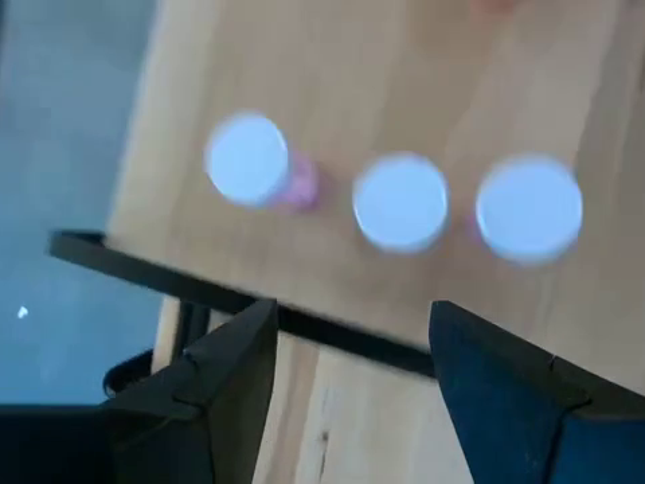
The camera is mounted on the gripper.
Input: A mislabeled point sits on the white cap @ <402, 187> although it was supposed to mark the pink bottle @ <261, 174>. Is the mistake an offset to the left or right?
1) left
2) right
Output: 2) right
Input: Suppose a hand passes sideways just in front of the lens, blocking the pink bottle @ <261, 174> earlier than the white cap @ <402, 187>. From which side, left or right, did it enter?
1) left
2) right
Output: 1) left
